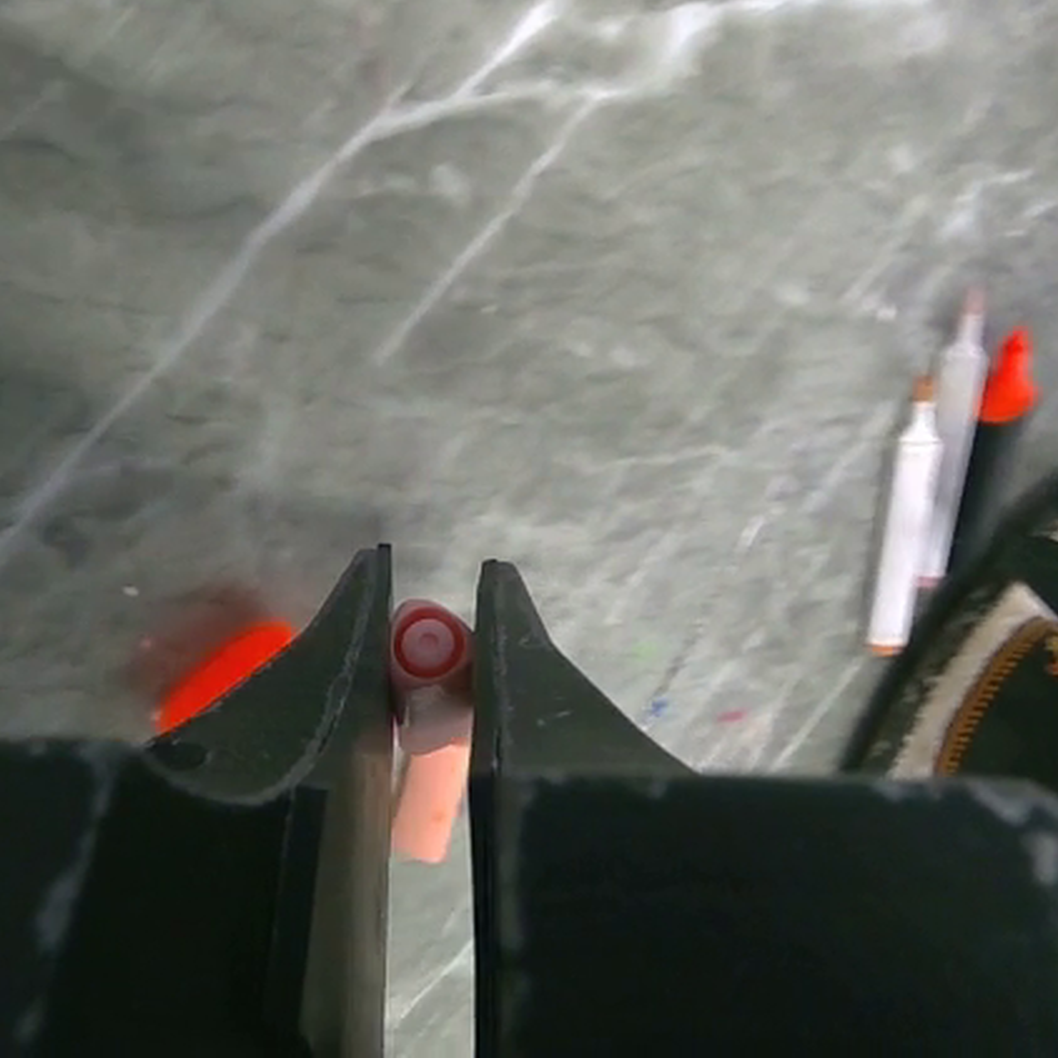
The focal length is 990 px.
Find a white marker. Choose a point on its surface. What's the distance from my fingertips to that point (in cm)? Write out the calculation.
Where the fingertips would meet: at (449, 579), depth ≈ 14.9 cm
White marker: at (961, 369), depth ≈ 29.4 cm
Forward = object depth - fingertip depth = 29.4 - 14.9 = 14.5 cm
Right of the fingertips ≈ 14.9 cm
Down from the fingertips ≈ -4.6 cm
Total distance = √(forward² + right² + down²) = √(14.5² + 14.9² + (-4.6)²) = 21.3 cm
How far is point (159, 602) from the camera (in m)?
0.153
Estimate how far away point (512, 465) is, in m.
0.193
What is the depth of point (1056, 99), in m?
0.280
